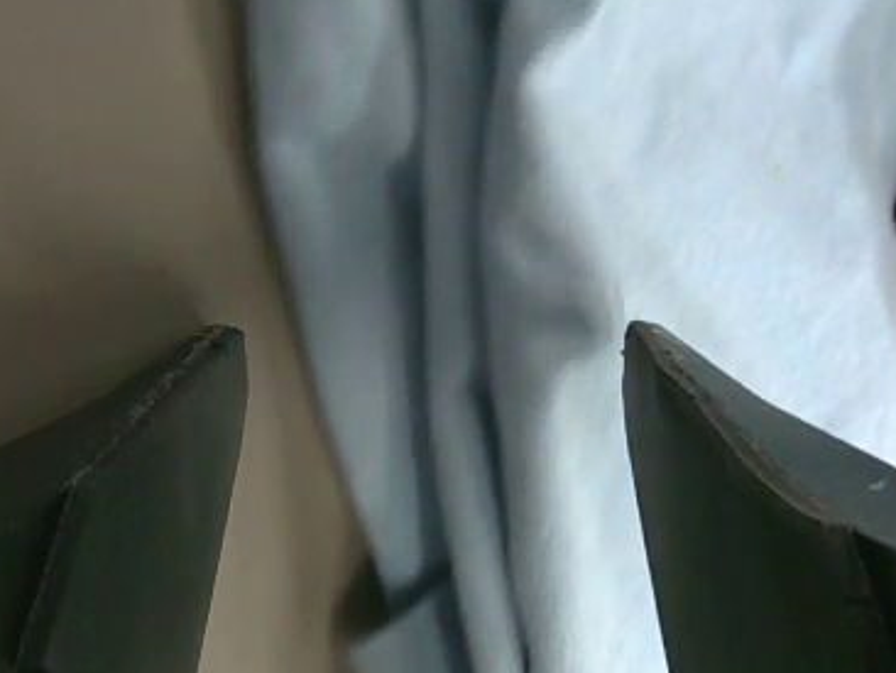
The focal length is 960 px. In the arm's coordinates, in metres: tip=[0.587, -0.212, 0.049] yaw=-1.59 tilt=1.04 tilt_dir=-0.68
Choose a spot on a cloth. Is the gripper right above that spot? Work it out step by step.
Cloth: at (623, 13)
Where the gripper would land: (347, 328)
Offset right in the picture ≈ 0.037 m
Offset up in the picture ≈ 0.053 m
Picture right, in the arm's axes = (cos(yaw), sin(yaw)) = (cos(-1.59), sin(-1.59)) = (-0.019, -1.000)
Picture up, in the arm's axes = (-sin(yaw), cos(yaw)) = (1.000, -0.019)
Move = offset right × picture right + offset up × picture up = 0.037 × (-0.019, -1.000) + 0.053 × (1.000, -0.019) = (0.052, -0.038) m
New position = tip + move = (0.587, -0.212) + (0.052, -0.038) = (0.639, -0.250) m
Distance to move = √(0.052² + (-0.038)²) = 0.064 m
Lined up (within 0.02 m)? 0.064 ≥ 0.02, so no
